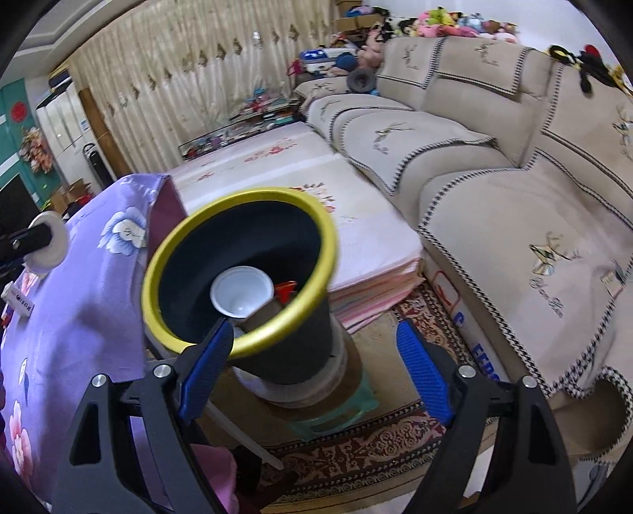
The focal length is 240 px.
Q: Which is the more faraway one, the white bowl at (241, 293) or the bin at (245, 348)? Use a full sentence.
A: As for the white bowl at (241, 293) and the bin at (245, 348), the farther away is the white bowl.
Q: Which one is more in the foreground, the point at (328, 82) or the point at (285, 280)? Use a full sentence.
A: For the point at (328, 82) versus the point at (285, 280), closer to the camera is the point at (285, 280).
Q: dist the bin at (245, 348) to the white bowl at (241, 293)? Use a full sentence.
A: The bin at (245, 348) and the white bowl at (241, 293) sit about 21.2 centimeters from each other.
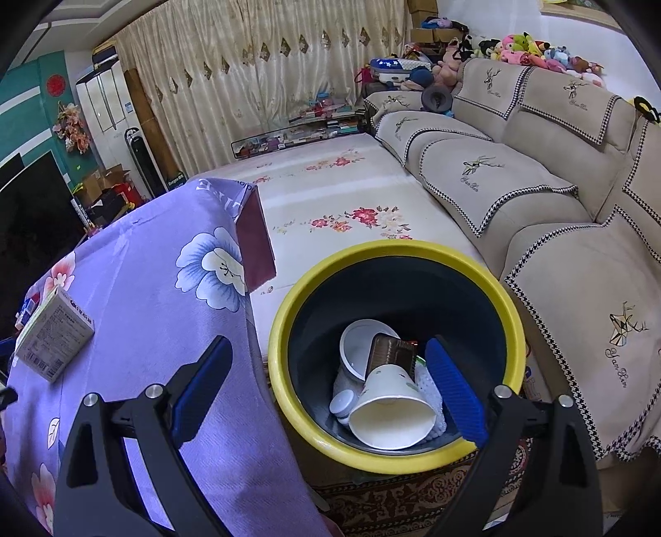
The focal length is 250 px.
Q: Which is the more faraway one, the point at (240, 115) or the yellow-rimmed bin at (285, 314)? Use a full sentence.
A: As for the point at (240, 115) and the yellow-rimmed bin at (285, 314), the farther away is the point at (240, 115).
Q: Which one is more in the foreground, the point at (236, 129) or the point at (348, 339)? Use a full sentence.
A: For the point at (236, 129) versus the point at (348, 339), closer to the camera is the point at (348, 339).
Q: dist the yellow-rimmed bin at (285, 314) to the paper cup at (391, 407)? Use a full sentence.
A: The yellow-rimmed bin at (285, 314) and the paper cup at (391, 407) sit about 13.0 centimeters from each other.
